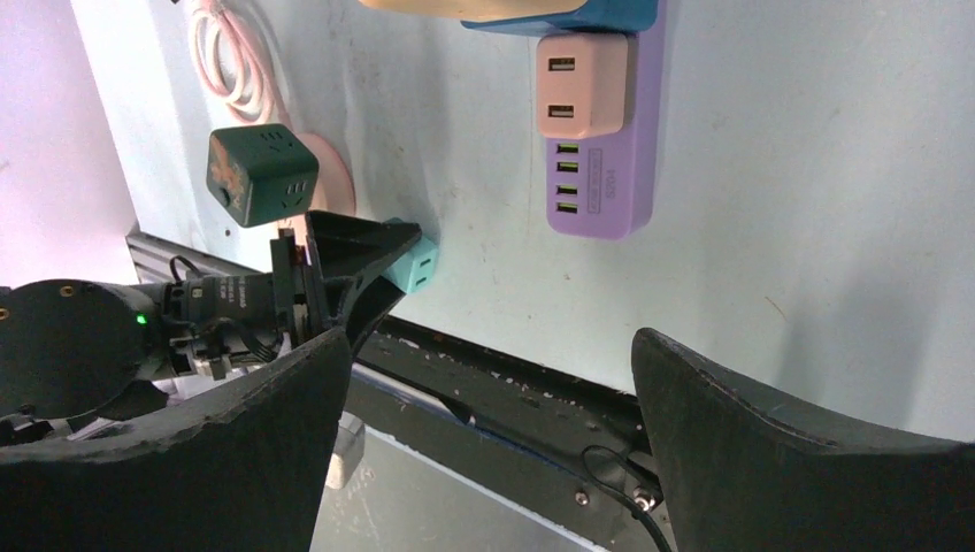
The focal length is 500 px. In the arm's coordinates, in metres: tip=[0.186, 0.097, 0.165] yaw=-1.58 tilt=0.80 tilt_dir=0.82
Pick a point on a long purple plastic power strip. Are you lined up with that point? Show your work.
Long purple plastic power strip: at (614, 178)
Going straight down, the gripper lands at: (670, 220)
Gap right in the picture ≈ -0.020 m
Gap up in the picture ≈ 0.025 m
Picture right, in the arm's axes = (cos(yaw), sin(yaw)) = (cos(-1.58), sin(-1.58)) = (-0.009, -1.000)
Picture up, in the arm's axes = (-sin(yaw), cos(yaw)) = (1.000, -0.009)
Move = gap right × picture right + gap up × picture up = -0.020 × (-0.009, -1.000) + 0.025 × (1.000, -0.009) = (0.025, 0.020) m
Goal = tip + move = (0.186, 0.097) + (0.025, 0.020) = (0.211, 0.117) m
Distance to move = √(0.025² + 0.020²) = 0.032 m
Lined up (within 0.02 m)? 0.032 ≥ 0.02, so no
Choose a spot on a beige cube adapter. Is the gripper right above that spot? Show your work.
Beige cube adapter: at (583, 58)
Going straight down, the gripper lands at: (670, 220)
Gap right in the picture ≈ -0.017 m
Gap up in the picture ≈ 0.080 m
Picture right, in the arm's axes = (cos(yaw), sin(yaw)) = (cos(-1.58), sin(-1.58)) = (-0.009, -1.000)
Picture up, in the arm's axes = (-sin(yaw), cos(yaw)) = (1.000, -0.009)
Move = gap right × picture right + gap up × picture up = -0.017 × (-0.009, -1.000) + 0.080 × (1.000, -0.009) = (0.080, 0.016) m
Goal = tip + move = (0.186, 0.097) + (0.080, 0.016) = (0.266, 0.113) m
Distance to move = √(0.080² + 0.016²) = 0.082 m
Lined up (within 0.02 m)? 0.082 ≥ 0.02, so no
